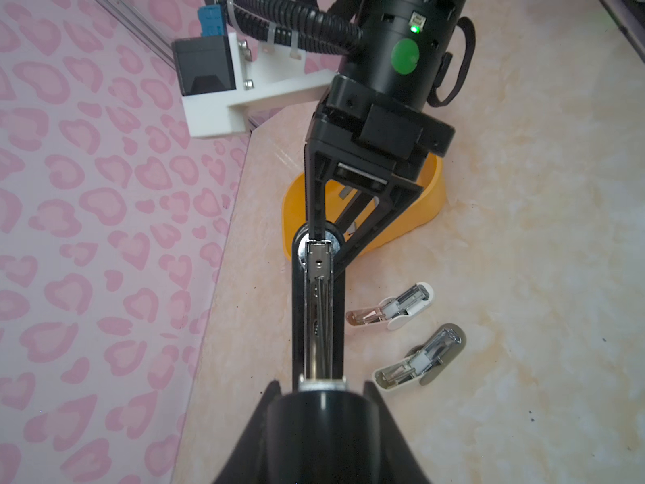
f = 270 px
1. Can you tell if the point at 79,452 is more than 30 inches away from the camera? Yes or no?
no
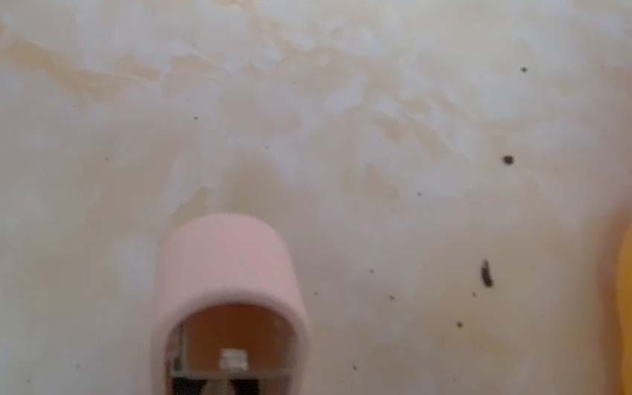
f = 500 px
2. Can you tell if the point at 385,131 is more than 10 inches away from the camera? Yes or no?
no
